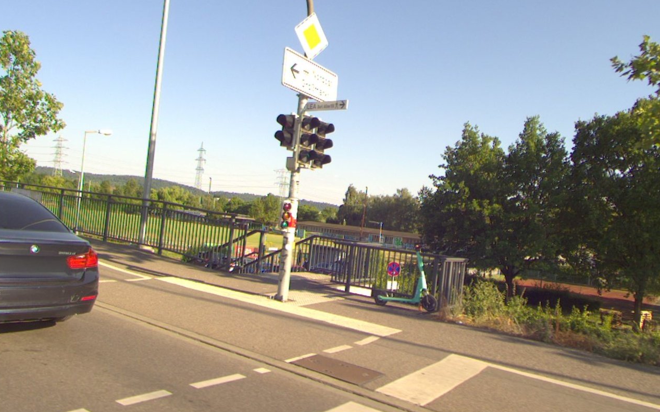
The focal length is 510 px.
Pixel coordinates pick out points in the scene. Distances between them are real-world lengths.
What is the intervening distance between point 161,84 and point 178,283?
259 inches

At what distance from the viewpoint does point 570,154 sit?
34.3 metres

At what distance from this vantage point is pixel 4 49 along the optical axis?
2075 centimetres

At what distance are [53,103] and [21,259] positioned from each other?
19.6 m

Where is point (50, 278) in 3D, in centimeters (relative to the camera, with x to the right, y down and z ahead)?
(-254, 64, 478)

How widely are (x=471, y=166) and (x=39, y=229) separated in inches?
1329

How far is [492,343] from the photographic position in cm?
724

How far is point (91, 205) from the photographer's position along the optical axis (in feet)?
50.0

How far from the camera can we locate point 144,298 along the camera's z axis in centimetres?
820

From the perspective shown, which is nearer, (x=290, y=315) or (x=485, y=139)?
(x=290, y=315)

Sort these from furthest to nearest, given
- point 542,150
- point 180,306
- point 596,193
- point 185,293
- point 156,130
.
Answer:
point 542,150 → point 596,193 → point 156,130 → point 185,293 → point 180,306

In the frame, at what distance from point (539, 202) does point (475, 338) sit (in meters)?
29.0

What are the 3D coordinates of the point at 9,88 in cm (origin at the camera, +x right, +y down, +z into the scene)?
(-1262, -445, 2119)

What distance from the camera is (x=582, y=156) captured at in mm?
32629

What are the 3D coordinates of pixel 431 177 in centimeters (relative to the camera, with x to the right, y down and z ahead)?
(754, -203, 3787)

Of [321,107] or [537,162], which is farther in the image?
[537,162]

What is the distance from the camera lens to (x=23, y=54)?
67.5ft

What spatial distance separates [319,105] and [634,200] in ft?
86.7

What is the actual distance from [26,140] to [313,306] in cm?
1796

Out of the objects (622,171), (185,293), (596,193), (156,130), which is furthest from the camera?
(622,171)

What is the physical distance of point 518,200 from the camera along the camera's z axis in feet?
109

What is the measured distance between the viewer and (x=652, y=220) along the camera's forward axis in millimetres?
29111

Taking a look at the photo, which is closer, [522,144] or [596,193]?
[596,193]
